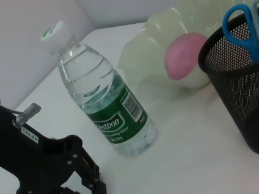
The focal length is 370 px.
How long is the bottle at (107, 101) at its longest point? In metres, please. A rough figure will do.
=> About 0.18 metres, I think.
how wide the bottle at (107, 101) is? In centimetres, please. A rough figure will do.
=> I'd put it at 6 centimetres.
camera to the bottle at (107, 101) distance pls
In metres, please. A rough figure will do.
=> It's about 0.41 metres away.
